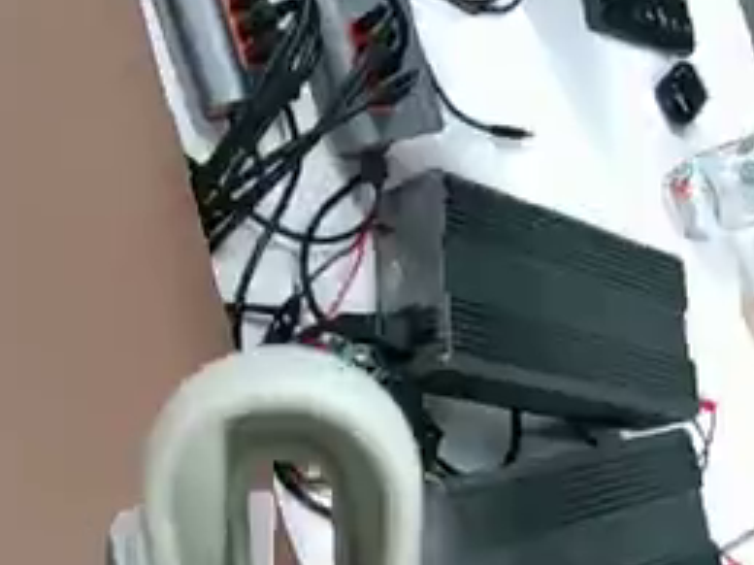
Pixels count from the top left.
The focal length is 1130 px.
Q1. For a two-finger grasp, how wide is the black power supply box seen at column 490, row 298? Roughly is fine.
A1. About 0.12 m.

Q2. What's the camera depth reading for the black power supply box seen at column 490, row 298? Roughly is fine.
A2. Approximately 0.64 m.

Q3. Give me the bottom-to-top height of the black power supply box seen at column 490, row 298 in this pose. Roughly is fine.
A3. It stands 0.05 m high.

